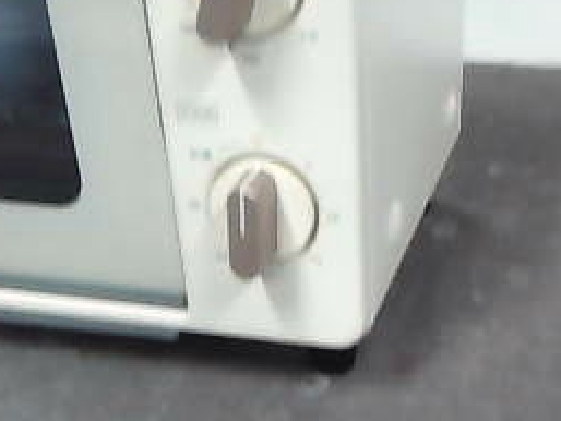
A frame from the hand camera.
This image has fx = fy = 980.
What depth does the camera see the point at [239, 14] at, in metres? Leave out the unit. 0.282
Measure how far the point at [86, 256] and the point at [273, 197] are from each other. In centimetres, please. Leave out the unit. 8.2
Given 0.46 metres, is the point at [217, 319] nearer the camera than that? yes
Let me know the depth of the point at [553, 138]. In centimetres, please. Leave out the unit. 57.4
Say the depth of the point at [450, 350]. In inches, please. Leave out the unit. 14.9
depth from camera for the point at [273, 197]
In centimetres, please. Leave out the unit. 31.2
